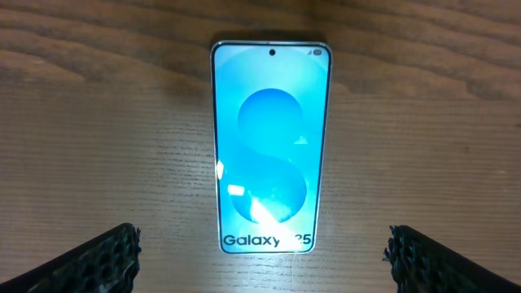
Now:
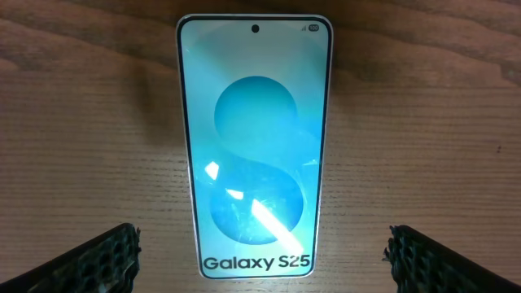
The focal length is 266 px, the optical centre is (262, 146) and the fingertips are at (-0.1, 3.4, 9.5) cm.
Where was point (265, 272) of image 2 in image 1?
[274, 248]
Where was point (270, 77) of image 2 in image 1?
[283, 90]
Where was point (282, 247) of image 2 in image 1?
[289, 228]
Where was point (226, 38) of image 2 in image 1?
[250, 59]
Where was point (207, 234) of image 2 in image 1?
[227, 215]
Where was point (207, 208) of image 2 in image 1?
[229, 193]
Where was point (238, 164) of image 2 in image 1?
[255, 158]
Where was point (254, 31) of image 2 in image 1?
[271, 54]
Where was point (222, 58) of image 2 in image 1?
[246, 74]
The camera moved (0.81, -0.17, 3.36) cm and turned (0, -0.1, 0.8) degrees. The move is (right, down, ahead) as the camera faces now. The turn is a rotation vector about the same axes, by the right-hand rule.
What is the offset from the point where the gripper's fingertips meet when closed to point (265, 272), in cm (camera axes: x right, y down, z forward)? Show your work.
Same point in image 1: (274, 248)
Lens distortion: small
With the camera's turn undone = (274, 248) rotated by (0, 0.1, -0.8) degrees = (276, 248)
Shift in y = 248 − 272 = -24 px
Pixels from centre = 248 − 146 = 102 px
Depth = (focal length × move down − pixels from centre × move ahead) / shift = (266 × (-0.17) − 102 × 3.36) / (-24) = (-45.22 − 342.72) / (-24) = -387.94 / (-24) = 16.2 cm
Right of the camera = (x − centre x) × depth / focal length = (265 − 262) × 16.2 / 266 = 0.2 cm
Down from the camera = (y − centre y) × depth / focal length = (272 − 146) × 16.2 / 266 = 7.7 cm
Offset = (right, down, depth) − fingertips = (0.2, 7.7, 16.2) − (-0.1, 3.4, 9.5) = (0.3, 4.3, 6.7) cm
Between the fingers? no
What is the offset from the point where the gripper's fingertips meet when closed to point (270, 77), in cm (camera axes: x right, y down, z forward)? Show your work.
Same point in image 1: (283, 90)
Lens distortion: small, but the parallax is too slight for a reliable depth
Depth ≈ 12.2 cm
Right of the camera = (x − centre x) × depth / focal length = (270 − 262) × 12.2 / 266 = 0.4 cm
Down from the camera = (y − centre y) × depth / focal length = (77 − 146) × 12.2 / 266 = -3.2 cm
Offset = (right, down, depth) − fingertips = (0.4, -3.2, 12.2) − (-0.1, 3.4, 9.5) = (0.5, -6.6, 2.7) cm
Between the fingers? no
